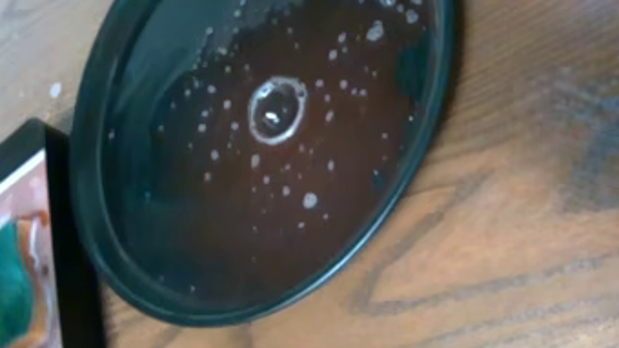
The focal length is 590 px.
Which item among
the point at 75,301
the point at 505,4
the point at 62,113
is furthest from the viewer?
the point at 62,113

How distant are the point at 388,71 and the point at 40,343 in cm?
37.4

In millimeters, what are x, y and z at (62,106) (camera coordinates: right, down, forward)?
(-242, -65, 596)

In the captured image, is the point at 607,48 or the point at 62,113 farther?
the point at 62,113

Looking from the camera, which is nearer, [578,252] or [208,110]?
[578,252]

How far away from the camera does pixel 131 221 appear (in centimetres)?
48.9

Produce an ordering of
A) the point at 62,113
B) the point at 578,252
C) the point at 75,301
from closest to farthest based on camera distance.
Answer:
the point at 578,252 → the point at 75,301 → the point at 62,113

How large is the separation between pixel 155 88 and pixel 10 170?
202mm

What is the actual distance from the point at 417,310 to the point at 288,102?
0.175 m

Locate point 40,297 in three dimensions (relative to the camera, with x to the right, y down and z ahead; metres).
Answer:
(-0.229, 0.106, 0.506)

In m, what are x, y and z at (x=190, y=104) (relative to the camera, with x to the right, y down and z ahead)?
(-0.095, -0.054, 0.482)

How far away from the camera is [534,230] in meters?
0.306

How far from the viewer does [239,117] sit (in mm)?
447

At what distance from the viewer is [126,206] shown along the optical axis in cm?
49.6

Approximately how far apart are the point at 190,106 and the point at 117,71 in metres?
0.109

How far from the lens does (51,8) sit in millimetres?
657

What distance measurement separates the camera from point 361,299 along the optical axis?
0.354m

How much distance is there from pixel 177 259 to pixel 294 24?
0.194 metres

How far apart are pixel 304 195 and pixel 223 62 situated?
0.144 m

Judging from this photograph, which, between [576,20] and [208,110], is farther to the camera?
[208,110]

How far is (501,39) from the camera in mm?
346

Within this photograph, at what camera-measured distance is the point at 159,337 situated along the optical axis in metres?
0.443

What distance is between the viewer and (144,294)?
449mm
